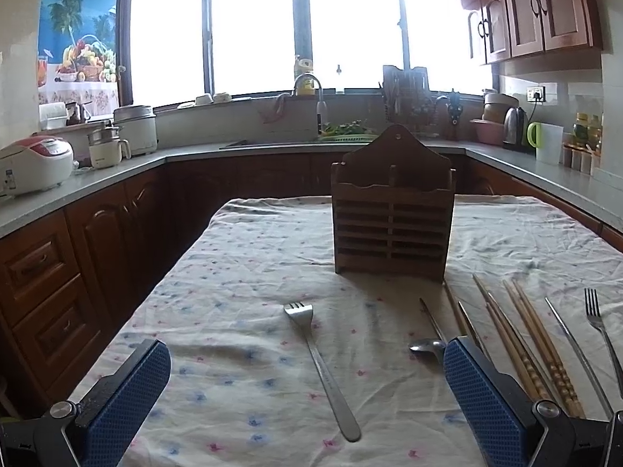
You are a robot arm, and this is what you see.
**Let's figure out how wide the slatted wooden utensil holder is. Answer in metres.**
roughly 0.143 metres

**Need the closer of the slatted wooden utensil holder and the kettle near (x=516, y=120) to the camera.**
the slatted wooden utensil holder

**Quick check: how far is the slatted wooden utensil holder near (x=394, y=188) from the kettle near (x=516, y=120)? Answer in metres.**
roughly 1.422 metres

